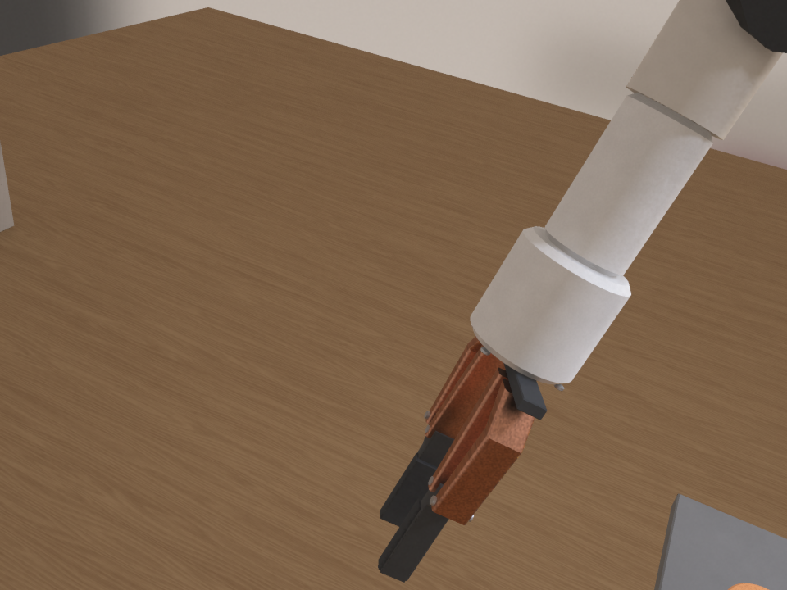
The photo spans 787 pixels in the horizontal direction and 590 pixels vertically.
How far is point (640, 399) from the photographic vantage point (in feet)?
8.40

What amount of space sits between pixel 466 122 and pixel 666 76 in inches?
174.58

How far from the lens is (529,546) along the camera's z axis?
1976 mm

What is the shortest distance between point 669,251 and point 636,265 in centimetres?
26.6

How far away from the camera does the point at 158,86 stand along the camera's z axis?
4395mm

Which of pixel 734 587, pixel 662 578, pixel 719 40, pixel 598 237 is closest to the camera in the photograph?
pixel 719 40

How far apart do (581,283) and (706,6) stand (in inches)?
4.64

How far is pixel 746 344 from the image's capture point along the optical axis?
9.651ft

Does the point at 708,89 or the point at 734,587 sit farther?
the point at 734,587

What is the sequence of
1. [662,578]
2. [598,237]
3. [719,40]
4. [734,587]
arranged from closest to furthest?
[719,40], [598,237], [734,587], [662,578]

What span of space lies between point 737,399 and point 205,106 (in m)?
3.14

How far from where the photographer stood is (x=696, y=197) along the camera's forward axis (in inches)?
161.91

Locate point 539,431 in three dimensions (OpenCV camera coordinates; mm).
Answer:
(461, 432, 2354)

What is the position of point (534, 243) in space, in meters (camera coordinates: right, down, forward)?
(0.062, -0.023, 0.327)

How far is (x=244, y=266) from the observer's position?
2.91 metres

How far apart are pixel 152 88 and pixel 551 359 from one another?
4.47m

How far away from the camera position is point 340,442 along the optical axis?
7.208ft

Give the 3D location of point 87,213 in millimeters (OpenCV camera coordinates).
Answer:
(-1269, -338, 3080)

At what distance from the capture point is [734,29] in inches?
11.18

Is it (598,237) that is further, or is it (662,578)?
(662,578)

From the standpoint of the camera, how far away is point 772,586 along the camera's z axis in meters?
0.82

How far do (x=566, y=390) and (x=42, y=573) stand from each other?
1659 mm

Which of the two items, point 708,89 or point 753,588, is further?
point 753,588
